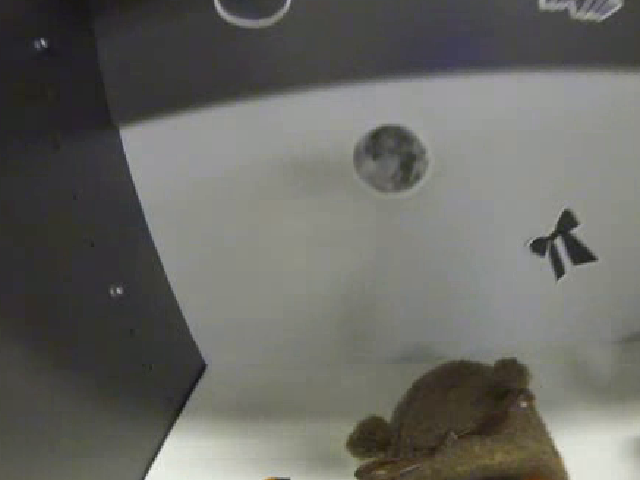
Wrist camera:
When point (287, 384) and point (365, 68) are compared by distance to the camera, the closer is point (365, 68).
